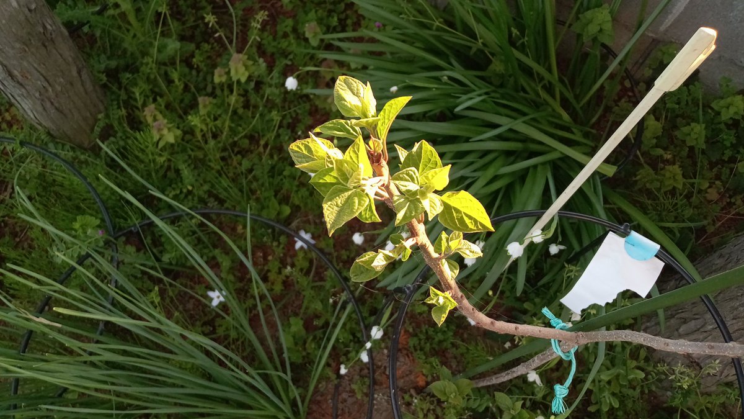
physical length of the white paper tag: 0.11 metres
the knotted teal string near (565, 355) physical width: 0.02 metres
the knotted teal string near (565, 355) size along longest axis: 0.10 metres
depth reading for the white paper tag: 0.63 metres
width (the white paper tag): 0.05 metres
